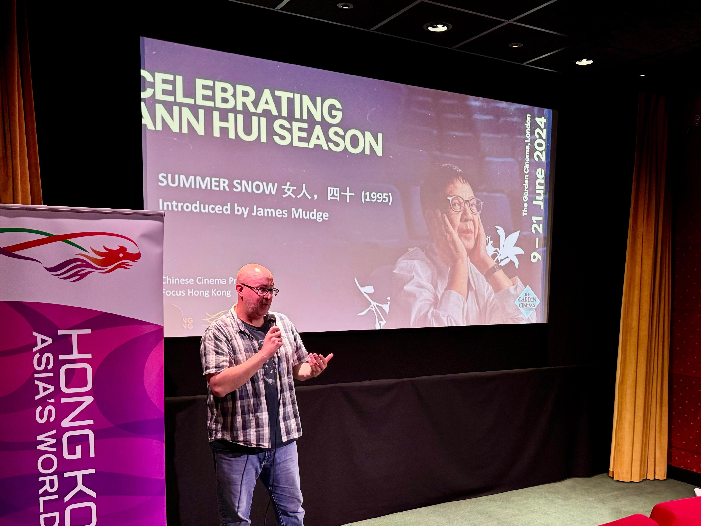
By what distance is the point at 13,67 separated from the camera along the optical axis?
2.70 meters

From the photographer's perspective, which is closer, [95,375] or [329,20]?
[95,375]

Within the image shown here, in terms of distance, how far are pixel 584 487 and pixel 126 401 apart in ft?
10.9

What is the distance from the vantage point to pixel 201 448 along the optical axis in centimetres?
314

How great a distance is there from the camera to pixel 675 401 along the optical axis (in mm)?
4535

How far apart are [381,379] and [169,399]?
134cm

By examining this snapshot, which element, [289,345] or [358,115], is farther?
[358,115]

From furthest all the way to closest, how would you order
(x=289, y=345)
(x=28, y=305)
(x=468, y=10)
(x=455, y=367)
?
(x=455, y=367) > (x=468, y=10) > (x=289, y=345) > (x=28, y=305)

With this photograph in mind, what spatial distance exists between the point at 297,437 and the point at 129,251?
1065mm

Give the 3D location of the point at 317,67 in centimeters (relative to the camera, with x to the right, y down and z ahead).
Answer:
(-20, -118, 358)

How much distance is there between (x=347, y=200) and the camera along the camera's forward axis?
3.64m

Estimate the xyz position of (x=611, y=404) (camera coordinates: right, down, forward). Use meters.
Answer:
(2.00, 1.09, 4.53)

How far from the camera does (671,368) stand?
458 centimetres

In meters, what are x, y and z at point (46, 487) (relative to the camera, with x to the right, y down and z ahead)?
(-1.11, 0.82, 2.16)

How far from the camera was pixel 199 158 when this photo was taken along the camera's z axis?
10.6ft

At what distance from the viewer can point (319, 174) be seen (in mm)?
3557

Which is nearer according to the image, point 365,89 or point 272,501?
point 272,501

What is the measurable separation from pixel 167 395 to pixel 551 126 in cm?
330

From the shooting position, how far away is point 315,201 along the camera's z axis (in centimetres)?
354

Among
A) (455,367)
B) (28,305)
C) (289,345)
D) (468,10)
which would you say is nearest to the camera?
(28,305)

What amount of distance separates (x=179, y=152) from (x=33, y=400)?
1510 millimetres

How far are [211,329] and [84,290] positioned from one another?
53 cm

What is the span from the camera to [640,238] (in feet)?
14.4
